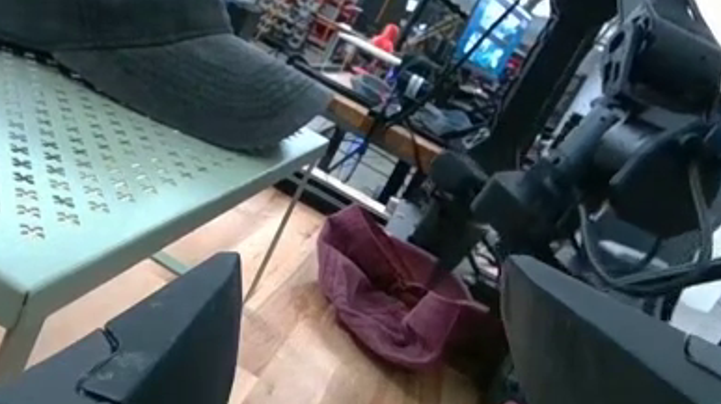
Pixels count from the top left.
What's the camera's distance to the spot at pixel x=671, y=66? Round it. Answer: 42 cm
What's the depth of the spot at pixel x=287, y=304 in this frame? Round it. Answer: 49 cm
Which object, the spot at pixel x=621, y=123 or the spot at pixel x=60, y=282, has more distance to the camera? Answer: The spot at pixel x=621, y=123
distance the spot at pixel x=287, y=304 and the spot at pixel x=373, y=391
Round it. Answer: 10 cm
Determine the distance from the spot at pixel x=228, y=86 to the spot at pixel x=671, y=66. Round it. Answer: 31 cm
